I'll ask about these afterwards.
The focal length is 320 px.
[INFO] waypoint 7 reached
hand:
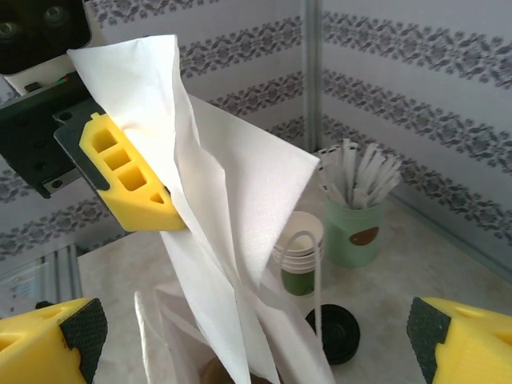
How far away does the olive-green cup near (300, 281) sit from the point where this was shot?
54.3 centimetres
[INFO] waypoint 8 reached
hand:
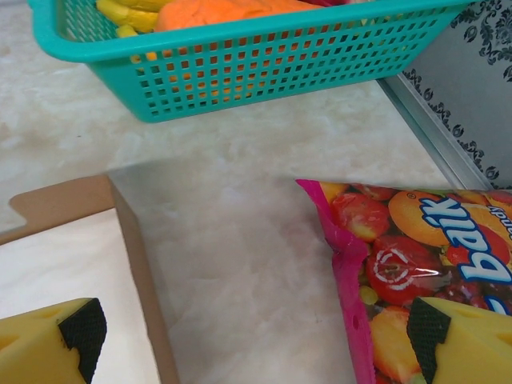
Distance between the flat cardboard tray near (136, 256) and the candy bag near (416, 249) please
17.3 centimetres
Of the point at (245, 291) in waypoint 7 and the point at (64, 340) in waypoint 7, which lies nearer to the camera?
the point at (64, 340) in waypoint 7
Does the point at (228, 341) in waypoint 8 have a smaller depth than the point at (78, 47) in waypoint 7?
no
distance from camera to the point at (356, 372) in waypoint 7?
48.1 centimetres
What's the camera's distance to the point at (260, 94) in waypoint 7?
82.5 centimetres
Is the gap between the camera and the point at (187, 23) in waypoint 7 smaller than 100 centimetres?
yes
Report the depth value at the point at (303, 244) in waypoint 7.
50.4 centimetres
